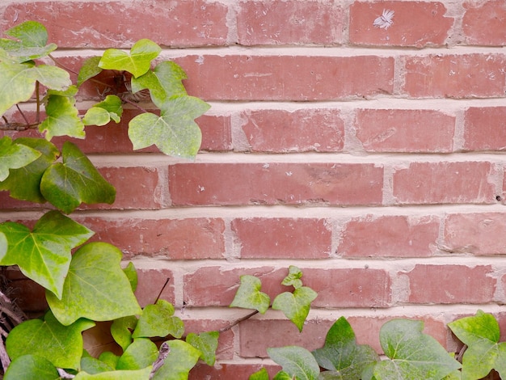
<question>width of the small new leaf near (250, 295) in cm? Answer in a sentence.</question>
<answer>The small new leaf near (250, 295) is approximately 3.7 centimeters in width.</answer>
<question>Determine whether the ivy leaf near (94, 287) is narrower than 20 centimeters. Reply YES or NO.</question>
<answer>YES</answer>
<question>The ivy leaf near (94, 287) is how far from the camera in cm? Answer in a sentence.</question>
<answer>Measured from the camera, the ivy leaf near (94, 287) is 60.6 centimeters away.</answer>
<question>How long is the weathered brick near (287, 77) physically in cm? Answer in a sentence.</question>
<answer>A ruler laid along the weathered brick near (287, 77) would read about 20.2 centimeters.</answer>
<question>Report the point-to-point distance between the weathered brick near (287, 77) and the small new leaf near (250, 295). Answer in cm. Answer in a sentence.</question>
<answer>Measured in 3D, the distance from the weathered brick near (287, 77) to the small new leaf near (250, 295) is 22.3 centimeters.</answer>
